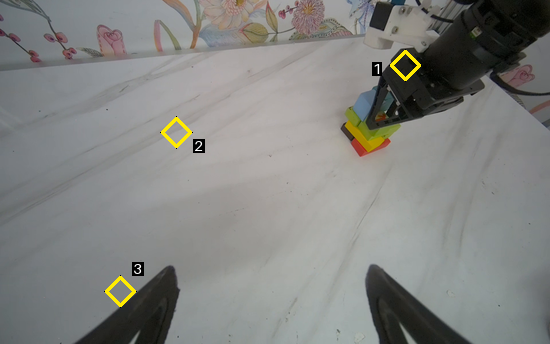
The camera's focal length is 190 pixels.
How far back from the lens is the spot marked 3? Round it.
Approximately 22 cm
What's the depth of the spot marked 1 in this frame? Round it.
Approximately 21 cm
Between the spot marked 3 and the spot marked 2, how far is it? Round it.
Approximately 21 cm
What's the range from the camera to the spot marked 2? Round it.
Approximately 32 cm
